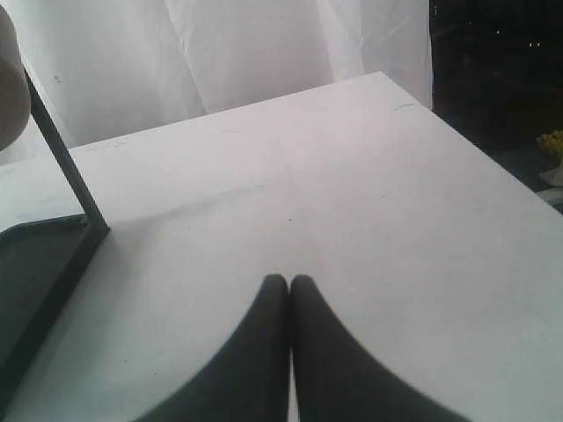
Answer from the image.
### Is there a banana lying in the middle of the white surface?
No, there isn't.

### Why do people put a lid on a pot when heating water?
A lid keeps the heat in, so the water boils sooner.

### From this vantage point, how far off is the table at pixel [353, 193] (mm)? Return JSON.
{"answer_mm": 483}

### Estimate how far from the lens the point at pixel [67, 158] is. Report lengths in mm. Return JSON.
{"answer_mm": 423}

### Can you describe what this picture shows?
A mostly bare white surface with a dark gripper pointing in from the bottom, a black object with an upright post on the left, and pale, translucent sheeting behind.

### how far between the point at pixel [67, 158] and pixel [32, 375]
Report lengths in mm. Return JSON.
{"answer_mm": 195}

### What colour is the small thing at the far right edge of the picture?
Yellow

